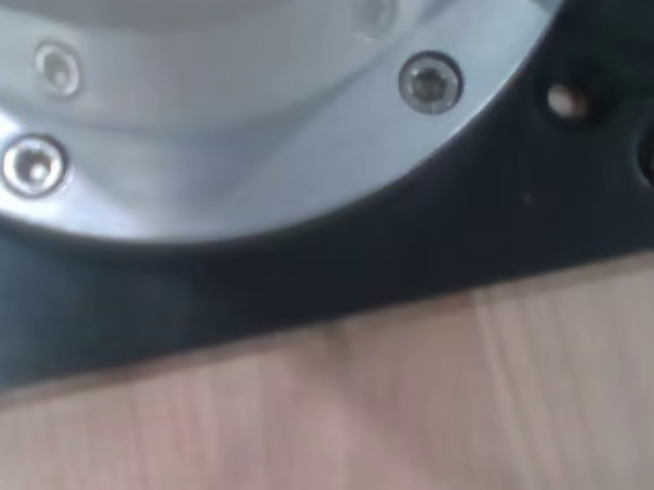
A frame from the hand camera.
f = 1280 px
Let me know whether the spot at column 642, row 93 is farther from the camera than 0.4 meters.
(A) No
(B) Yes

A

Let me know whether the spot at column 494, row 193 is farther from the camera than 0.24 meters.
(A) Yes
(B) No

B

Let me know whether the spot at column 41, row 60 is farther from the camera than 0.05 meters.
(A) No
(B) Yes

B

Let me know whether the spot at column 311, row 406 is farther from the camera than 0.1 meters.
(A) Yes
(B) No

A

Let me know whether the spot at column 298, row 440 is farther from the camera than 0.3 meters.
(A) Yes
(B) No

B

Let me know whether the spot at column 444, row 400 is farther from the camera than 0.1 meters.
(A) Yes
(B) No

A

